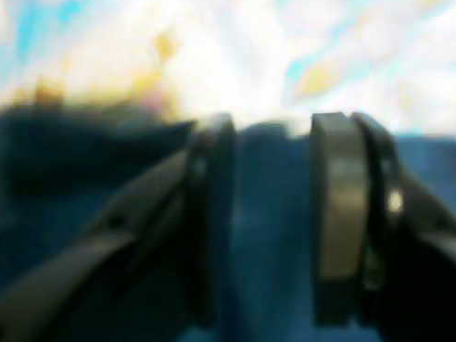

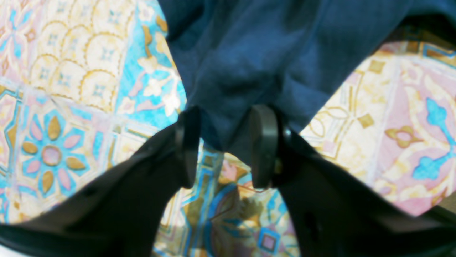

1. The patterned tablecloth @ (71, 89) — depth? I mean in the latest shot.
15.1cm.
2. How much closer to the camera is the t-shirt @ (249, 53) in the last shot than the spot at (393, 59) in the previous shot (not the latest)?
2.7cm.
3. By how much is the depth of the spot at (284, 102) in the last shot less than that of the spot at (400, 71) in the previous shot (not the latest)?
2.6cm.
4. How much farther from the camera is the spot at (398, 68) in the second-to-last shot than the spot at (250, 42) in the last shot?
2.6cm.
